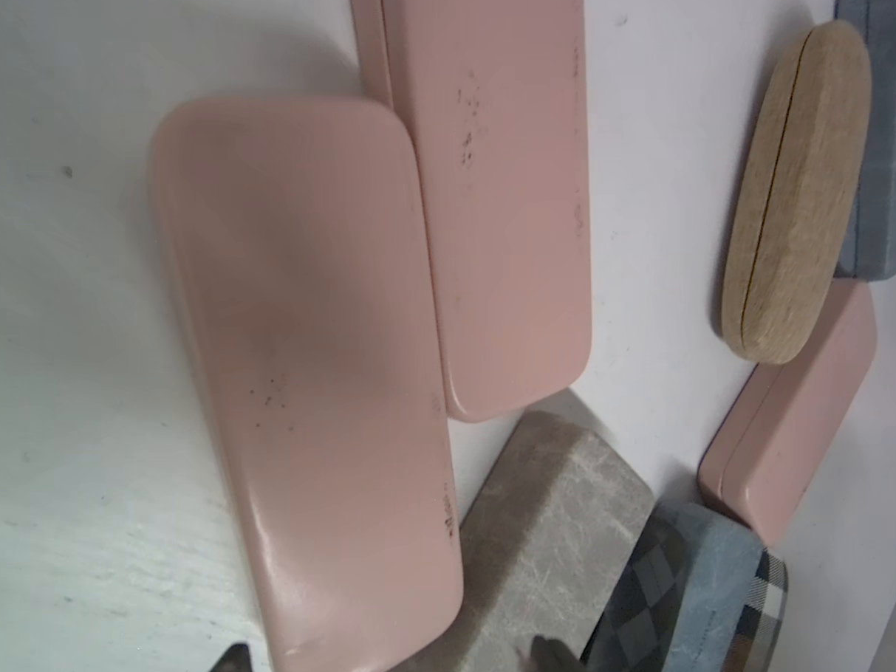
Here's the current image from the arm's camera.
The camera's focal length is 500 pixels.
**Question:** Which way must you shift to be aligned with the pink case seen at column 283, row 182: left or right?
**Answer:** left

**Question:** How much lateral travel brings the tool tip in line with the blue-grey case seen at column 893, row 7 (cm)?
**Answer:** 26 right

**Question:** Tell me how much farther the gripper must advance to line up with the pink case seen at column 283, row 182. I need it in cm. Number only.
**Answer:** 7

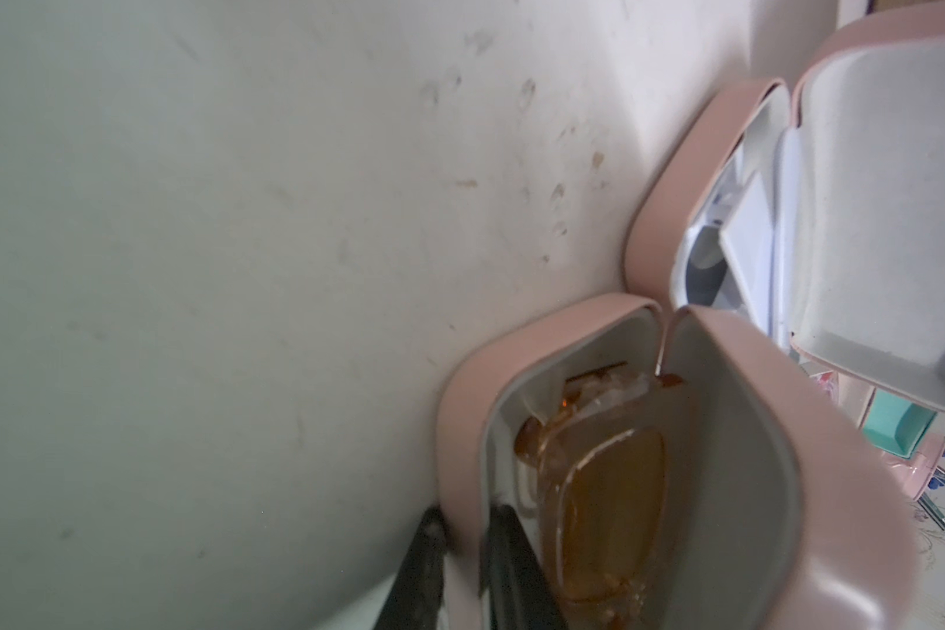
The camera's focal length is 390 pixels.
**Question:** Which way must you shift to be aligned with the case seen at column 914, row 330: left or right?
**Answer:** right

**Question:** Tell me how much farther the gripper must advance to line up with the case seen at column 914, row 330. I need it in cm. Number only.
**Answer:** 6

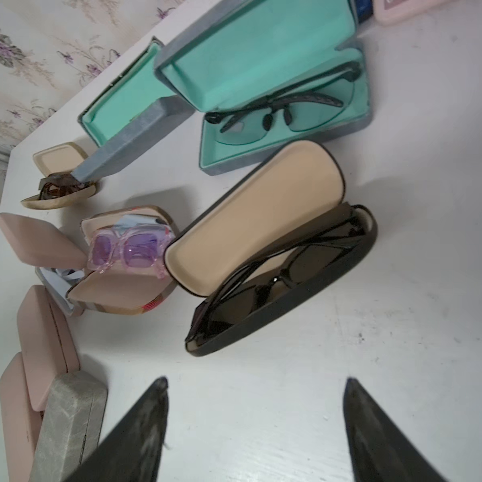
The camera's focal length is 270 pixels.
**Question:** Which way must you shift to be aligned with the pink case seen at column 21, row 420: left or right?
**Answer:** left

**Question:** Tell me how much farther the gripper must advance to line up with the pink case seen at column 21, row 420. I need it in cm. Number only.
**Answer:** 15

